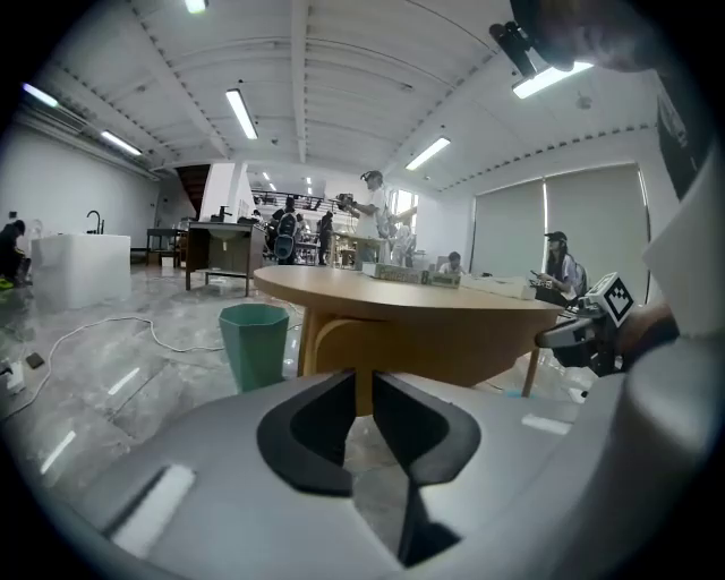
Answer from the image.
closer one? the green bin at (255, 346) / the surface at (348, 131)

the green bin at (255, 346)

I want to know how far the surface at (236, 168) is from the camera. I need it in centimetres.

about 301.6cm

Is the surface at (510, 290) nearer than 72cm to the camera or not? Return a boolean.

true

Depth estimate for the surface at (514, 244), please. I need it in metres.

about 2.659m

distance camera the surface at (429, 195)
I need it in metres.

about 4.390m

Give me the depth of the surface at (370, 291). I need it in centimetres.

about 19.8cm

